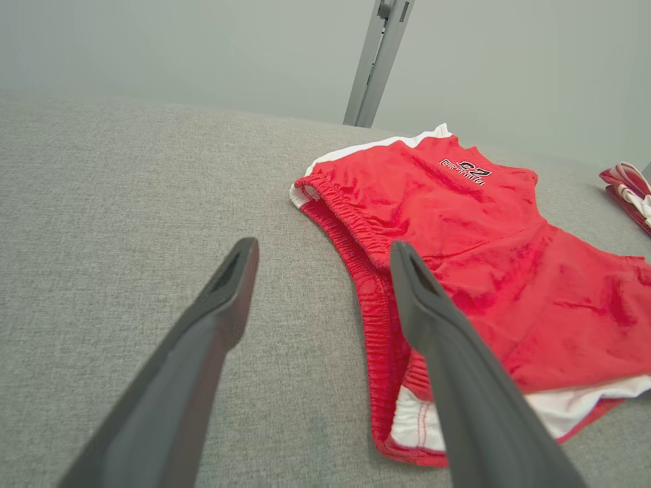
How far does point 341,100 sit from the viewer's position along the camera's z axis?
70.1cm

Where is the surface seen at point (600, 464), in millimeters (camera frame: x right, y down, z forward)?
(149, 120, 177)

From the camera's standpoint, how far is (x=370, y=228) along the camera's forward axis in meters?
0.22

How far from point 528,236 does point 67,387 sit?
31.8cm

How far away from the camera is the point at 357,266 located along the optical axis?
0.21 meters

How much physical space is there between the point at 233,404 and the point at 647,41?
1122 mm

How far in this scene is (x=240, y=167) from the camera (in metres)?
0.28

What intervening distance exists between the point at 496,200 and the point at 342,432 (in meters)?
0.25

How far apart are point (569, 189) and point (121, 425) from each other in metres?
0.52

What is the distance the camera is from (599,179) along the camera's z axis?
1.597ft

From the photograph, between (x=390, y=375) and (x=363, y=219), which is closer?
(x=390, y=375)

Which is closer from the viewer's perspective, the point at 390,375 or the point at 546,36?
the point at 390,375

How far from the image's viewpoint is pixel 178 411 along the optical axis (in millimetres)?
61

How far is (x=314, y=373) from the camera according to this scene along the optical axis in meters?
0.17

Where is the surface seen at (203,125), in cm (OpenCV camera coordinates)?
(-12.5, -12.2, 32.9)

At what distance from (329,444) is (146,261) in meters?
0.14

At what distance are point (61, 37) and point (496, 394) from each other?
759 mm

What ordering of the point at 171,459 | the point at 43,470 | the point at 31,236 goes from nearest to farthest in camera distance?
the point at 171,459
the point at 43,470
the point at 31,236

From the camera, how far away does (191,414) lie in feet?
0.21

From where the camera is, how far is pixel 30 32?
495 mm

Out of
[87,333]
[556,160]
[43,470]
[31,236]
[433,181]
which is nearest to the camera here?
[43,470]

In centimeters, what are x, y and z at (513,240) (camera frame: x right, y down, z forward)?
(14.6, -0.2, 25.9)

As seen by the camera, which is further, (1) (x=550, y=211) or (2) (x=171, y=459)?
(1) (x=550, y=211)
